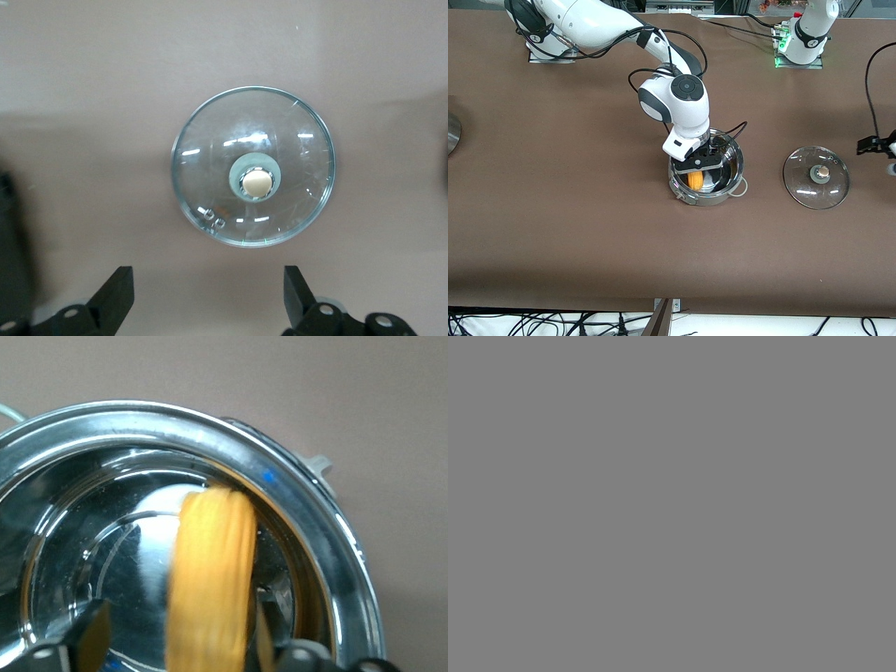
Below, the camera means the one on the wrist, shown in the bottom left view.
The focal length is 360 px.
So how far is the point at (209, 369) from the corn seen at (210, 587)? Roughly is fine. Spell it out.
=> twenty centimetres
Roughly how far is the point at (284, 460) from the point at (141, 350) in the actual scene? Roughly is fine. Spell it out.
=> twenty-one centimetres
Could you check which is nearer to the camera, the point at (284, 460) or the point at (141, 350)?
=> the point at (284, 460)
